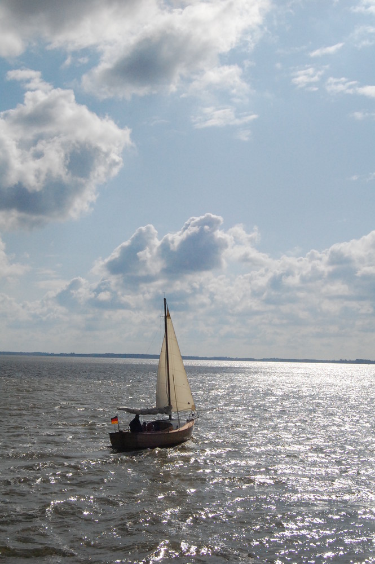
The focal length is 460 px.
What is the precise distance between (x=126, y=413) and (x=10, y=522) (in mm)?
36042

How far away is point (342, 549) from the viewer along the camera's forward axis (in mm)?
18125

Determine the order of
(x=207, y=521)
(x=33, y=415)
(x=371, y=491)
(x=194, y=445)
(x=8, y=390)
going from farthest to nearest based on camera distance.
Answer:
(x=8, y=390)
(x=33, y=415)
(x=194, y=445)
(x=371, y=491)
(x=207, y=521)

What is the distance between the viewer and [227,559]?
1691 cm

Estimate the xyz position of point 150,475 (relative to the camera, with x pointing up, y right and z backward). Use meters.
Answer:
(-11.80, -2.23, -28.09)

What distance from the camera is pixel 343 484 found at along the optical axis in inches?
1066

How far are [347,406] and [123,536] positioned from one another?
221 ft

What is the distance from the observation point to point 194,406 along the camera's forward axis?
137 feet

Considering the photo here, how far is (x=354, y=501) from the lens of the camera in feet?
78.6

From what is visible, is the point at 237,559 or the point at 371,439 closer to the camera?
the point at 237,559

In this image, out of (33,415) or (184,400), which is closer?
(184,400)

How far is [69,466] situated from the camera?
2862 cm

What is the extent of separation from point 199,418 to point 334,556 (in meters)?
35.8

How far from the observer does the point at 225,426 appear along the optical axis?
156 feet

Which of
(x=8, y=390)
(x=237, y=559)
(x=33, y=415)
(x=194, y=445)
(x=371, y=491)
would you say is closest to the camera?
(x=237, y=559)

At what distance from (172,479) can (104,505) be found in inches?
246

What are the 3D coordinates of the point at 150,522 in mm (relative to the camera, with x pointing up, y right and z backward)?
(-10468, -1595, -20078)

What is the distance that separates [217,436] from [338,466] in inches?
507

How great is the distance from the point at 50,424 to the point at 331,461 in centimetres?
2577

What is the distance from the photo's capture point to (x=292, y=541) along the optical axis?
18797 mm

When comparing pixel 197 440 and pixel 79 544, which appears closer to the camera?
pixel 79 544

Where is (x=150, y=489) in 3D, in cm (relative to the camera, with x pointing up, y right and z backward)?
(-1128, -202, -2505)

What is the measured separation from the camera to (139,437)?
1374 inches
